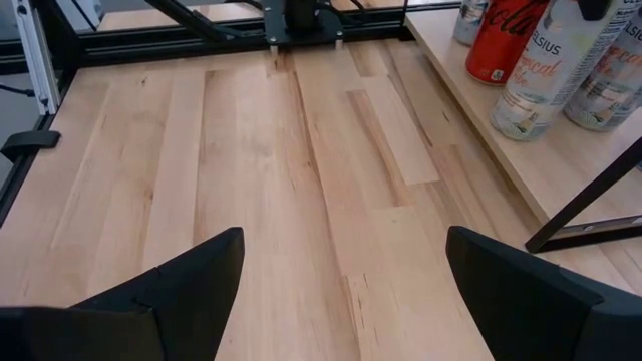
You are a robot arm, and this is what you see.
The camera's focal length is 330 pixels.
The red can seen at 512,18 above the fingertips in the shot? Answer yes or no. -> Yes.
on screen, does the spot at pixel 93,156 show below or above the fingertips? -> Above.
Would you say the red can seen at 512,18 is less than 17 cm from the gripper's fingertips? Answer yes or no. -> No.
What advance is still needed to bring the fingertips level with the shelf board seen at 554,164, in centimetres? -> Roughly 21.3 cm.
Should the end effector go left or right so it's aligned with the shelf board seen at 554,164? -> Right.
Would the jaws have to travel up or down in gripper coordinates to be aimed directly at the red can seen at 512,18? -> Up.
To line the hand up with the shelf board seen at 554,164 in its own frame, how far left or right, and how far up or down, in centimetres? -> Right by 22.7 cm; down by 4.2 cm.
